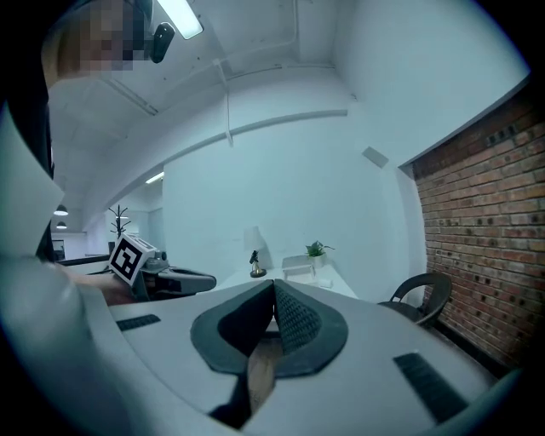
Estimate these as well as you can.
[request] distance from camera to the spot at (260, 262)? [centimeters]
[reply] Its depth is about 109.7 cm.
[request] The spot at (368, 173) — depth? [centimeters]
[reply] About 98.5 cm from the camera.
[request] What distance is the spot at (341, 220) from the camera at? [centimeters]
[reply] Somewhere near 100.5 cm.
